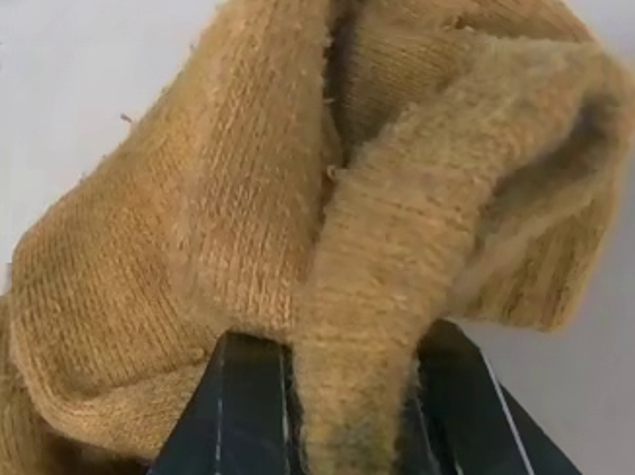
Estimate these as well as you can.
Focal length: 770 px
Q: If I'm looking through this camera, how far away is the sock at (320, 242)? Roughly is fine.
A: 7 cm
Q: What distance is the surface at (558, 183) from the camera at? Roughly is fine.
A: 8 cm
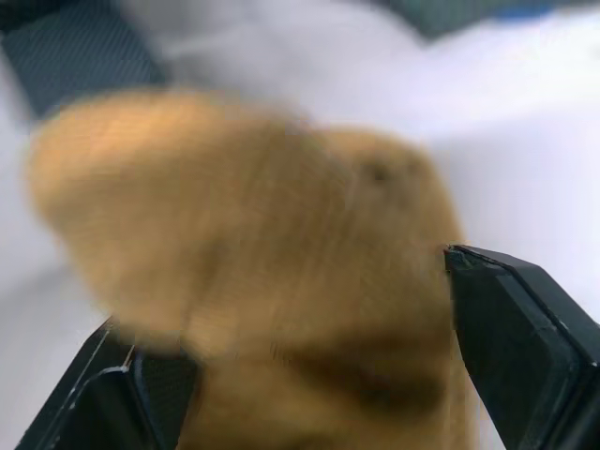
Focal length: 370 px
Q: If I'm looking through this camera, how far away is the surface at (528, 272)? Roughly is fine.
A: 7 cm
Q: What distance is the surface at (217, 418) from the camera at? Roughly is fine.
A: 8 cm
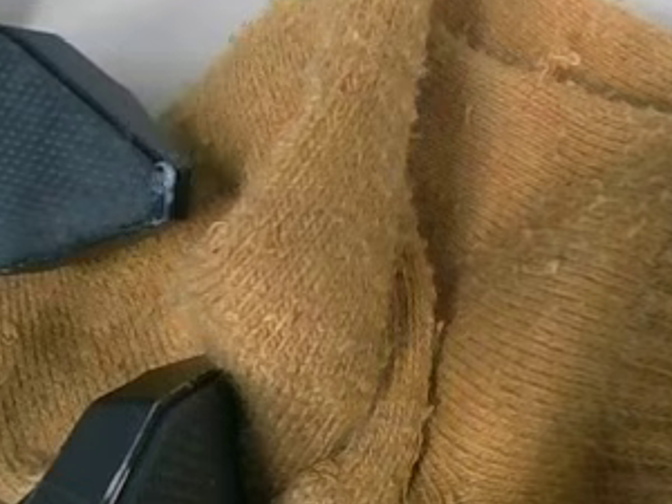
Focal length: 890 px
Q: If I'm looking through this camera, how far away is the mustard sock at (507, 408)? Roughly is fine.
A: 8 cm
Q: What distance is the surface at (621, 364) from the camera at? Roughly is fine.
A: 8 cm
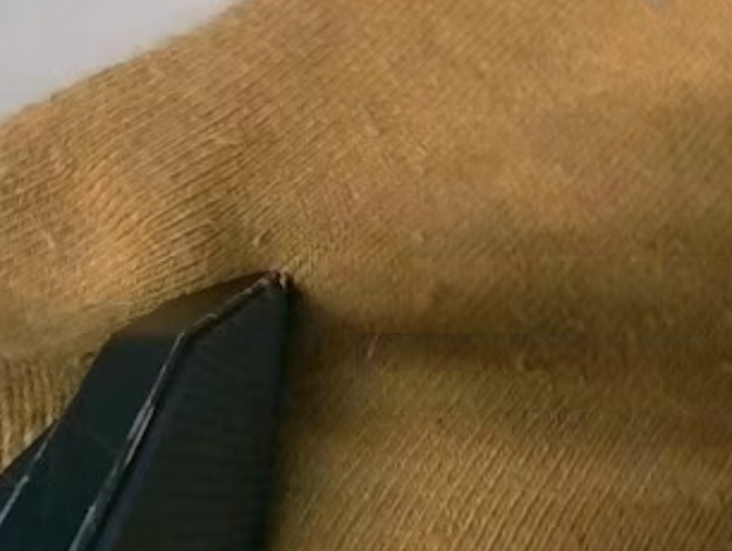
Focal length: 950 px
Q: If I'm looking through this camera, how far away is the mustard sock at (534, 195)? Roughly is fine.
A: 9 cm
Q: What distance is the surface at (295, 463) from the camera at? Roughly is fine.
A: 9 cm
